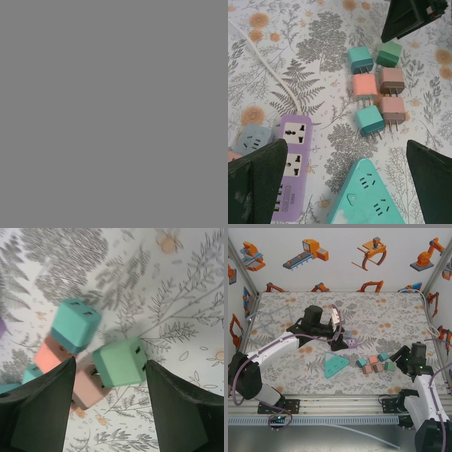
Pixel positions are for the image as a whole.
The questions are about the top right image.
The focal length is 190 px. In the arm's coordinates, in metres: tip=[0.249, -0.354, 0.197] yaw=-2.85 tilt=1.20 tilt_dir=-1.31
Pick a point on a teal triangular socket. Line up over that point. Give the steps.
Teal triangular socket: pixel (371, 207)
Going straight down, the gripper lands at: (338, 166)
Gap right in the picture ~ 0.046 m
Gap up in the picture ~ -0.061 m
Picture right, in the arm's axes = (cos(yaw), sin(yaw)) = (cos(-2.85), sin(-2.85)) = (-0.958, -0.287)
Picture up, in the arm's axes = (-sin(yaw), cos(yaw)) = (0.287, -0.958)
Move = gap right * picture right + gap up * picture up = 0.046 * (-0.958, -0.287) + (-0.061) * (0.287, -0.958) = (-0.062, 0.045) m
Goal = tip + move = (0.249, -0.354) + (-0.062, 0.045) = (0.187, -0.309) m
Distance to move = sqrt((-0.062)**2 + 0.045**2) = 0.077 m
Lined up to begin with (within 0.02 m)? 0.077 >= 0.02, so no
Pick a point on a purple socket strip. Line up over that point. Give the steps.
Purple socket strip: pixel (294, 168)
Going straight down, the gripper lands at: (338, 166)
Gap right in the picture ~ -0.069 m
Gap up in the picture ~ -0.007 m
Picture right, in the arm's axes = (cos(yaw), sin(yaw)) = (cos(-2.85), sin(-2.85)) = (-0.958, -0.287)
Picture up, in the arm's axes = (-sin(yaw), cos(yaw)) = (0.287, -0.958)
Move = gap right * picture right + gap up * picture up = -0.069 * (-0.958, -0.287) + (-0.007) * (0.287, -0.958) = (0.064, 0.027) m
Goal = tip + move = (0.249, -0.354) + (0.064, 0.027) = (0.313, -0.327) m
Distance to move = sqrt(0.064**2 + 0.027**2) = 0.069 m
Lined up to begin with (within 0.02 m)? 0.069 >= 0.02, so no
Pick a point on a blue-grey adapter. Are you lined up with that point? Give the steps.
Blue-grey adapter: pixel (252, 141)
Going straight down, the gripper lands at: (338, 166)
Gap right in the picture ~ -0.136 m
Gap up in the picture ~ 0.033 m
Picture right, in the arm's axes = (cos(yaw), sin(yaw)) = (cos(-2.85), sin(-2.85)) = (-0.958, -0.287)
Picture up, in the arm's axes = (-sin(yaw), cos(yaw)) = (0.287, -0.958)
Move = gap right * picture right + gap up * picture up = -0.136 * (-0.958, -0.287) + 0.033 * (0.287, -0.958) = (0.140, 0.007) m
Goal = tip + move = (0.249, -0.354) + (0.140, 0.007) = (0.389, -0.347) m
Distance to move = sqrt(0.140**2 + 0.007**2) = 0.140 m
Lined up (within 0.02 m)? 0.140 >= 0.02, so no
